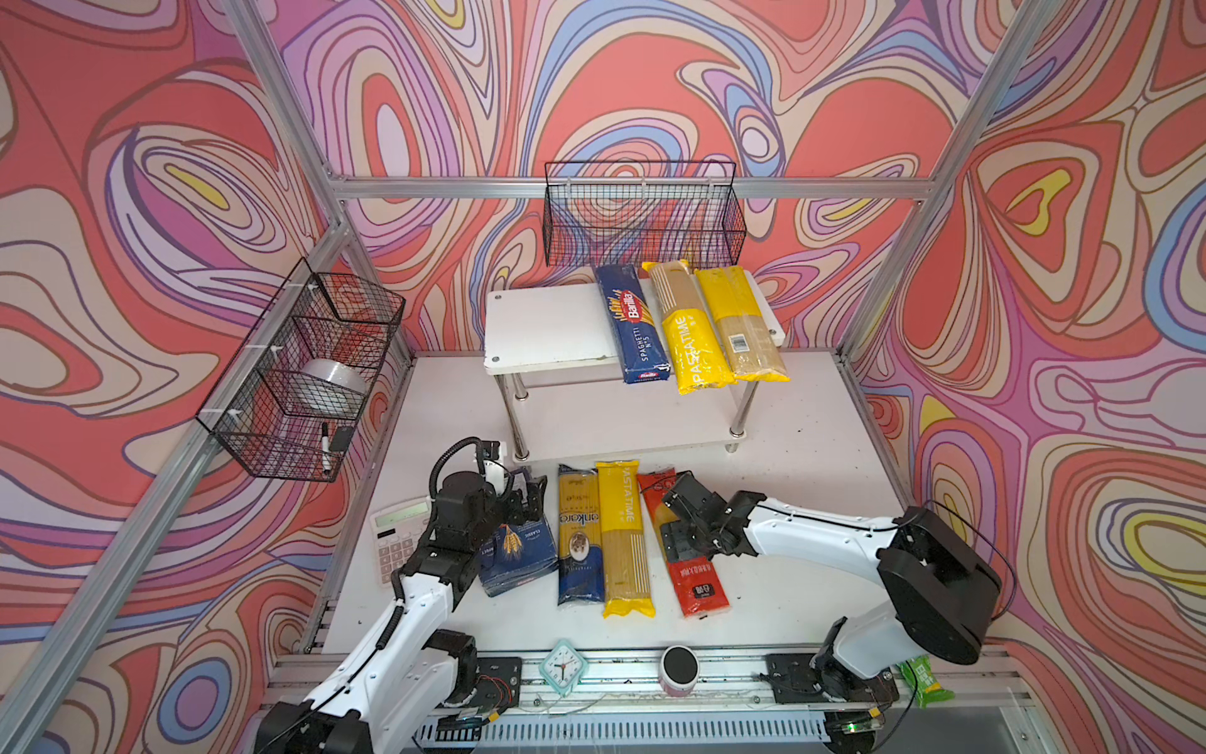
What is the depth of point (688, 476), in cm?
71.2
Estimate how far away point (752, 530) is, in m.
0.601
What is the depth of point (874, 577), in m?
0.486
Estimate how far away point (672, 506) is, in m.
0.718
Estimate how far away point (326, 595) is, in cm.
88.2
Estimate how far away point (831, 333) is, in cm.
126.5
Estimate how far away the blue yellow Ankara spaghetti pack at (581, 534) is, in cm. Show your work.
Real size ≈ 26.5 cm
Endpoints: (581, 467), (581, 600)
Size in pixels = 600 - 467 = 133 px
Focal length ≈ 460 px
Distance = focal length * real size / size in pixels = 460 * 26.5 / 133 = 91.7 cm
